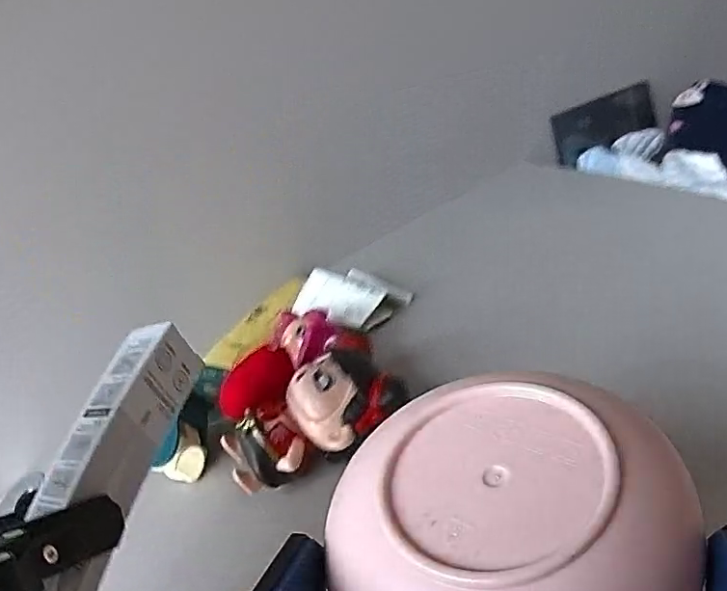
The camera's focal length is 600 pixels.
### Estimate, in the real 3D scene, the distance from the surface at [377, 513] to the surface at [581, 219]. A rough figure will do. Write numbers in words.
thirty-nine centimetres

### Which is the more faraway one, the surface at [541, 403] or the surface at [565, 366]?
the surface at [565, 366]

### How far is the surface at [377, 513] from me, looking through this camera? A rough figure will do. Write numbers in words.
ten centimetres

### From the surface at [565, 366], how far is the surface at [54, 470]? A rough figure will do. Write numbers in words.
twenty-five centimetres

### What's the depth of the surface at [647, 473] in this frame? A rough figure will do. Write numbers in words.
nine centimetres

